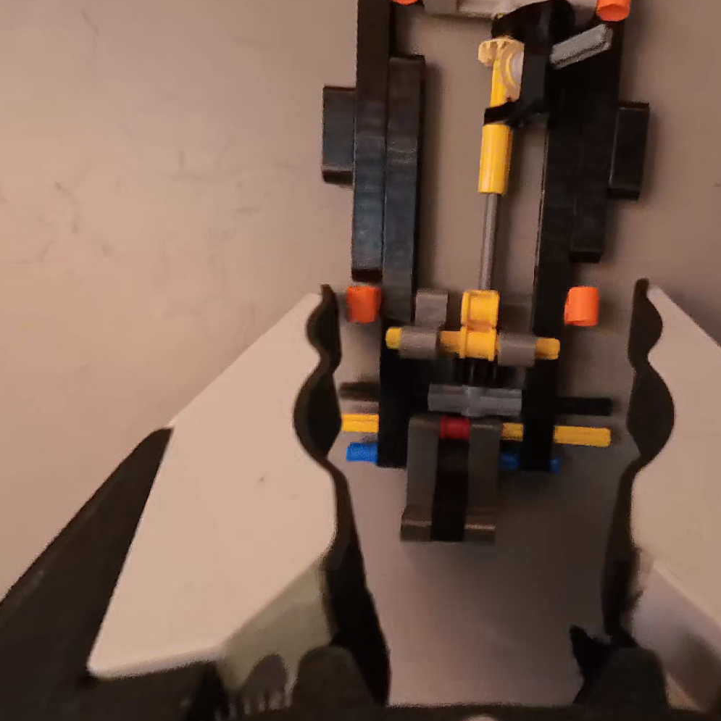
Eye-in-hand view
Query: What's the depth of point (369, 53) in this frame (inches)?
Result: 5.6 inches
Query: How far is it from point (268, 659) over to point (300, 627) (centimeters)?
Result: 0.4 centimeters
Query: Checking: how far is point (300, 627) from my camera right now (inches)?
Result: 2.8 inches
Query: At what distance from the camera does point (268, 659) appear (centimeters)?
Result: 7.0 centimeters
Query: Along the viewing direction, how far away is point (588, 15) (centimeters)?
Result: 12.8 centimeters
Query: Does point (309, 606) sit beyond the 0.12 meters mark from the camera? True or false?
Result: false
